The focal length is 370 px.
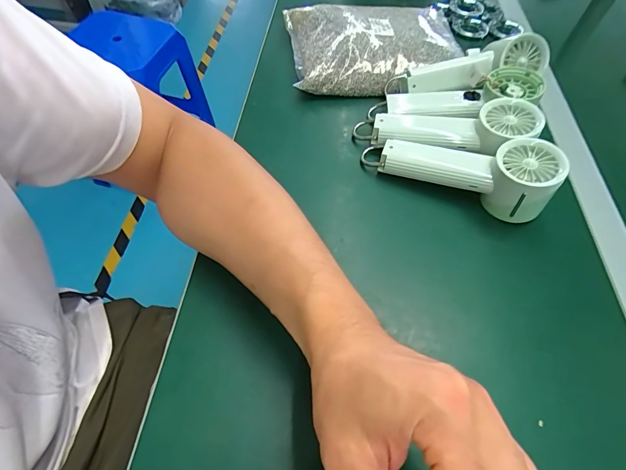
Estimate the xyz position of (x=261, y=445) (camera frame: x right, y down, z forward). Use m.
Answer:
(-0.038, 0.154, 0.267)

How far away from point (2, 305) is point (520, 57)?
57.0 cm

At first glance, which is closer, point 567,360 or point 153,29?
point 567,360

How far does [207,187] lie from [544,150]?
31.8cm

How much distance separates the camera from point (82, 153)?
26.0cm

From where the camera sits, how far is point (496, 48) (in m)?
0.472

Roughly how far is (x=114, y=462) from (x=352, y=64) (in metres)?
0.530

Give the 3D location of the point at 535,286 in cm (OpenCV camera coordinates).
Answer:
(21.7, 5.0, 35.7)

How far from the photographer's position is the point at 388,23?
1.698 feet

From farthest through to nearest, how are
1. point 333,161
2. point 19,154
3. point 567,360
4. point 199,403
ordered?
point 333,161 > point 567,360 > point 199,403 > point 19,154

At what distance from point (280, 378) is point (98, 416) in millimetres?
236

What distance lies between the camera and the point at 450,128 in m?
0.412

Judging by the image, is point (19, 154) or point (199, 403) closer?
point (19, 154)

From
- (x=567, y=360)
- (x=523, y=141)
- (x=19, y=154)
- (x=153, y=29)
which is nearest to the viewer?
(x=19, y=154)

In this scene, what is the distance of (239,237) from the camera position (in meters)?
0.268

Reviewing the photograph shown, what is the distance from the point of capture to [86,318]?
1.404 feet

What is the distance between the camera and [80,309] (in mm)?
433

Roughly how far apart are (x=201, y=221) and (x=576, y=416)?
347 millimetres

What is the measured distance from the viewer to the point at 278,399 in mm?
281

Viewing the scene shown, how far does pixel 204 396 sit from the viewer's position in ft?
0.922

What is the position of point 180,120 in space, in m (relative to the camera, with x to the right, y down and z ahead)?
(-0.116, -0.100, 0.320)

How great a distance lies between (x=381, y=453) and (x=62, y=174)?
0.924 feet

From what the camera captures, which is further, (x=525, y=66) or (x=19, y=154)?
(x=525, y=66)
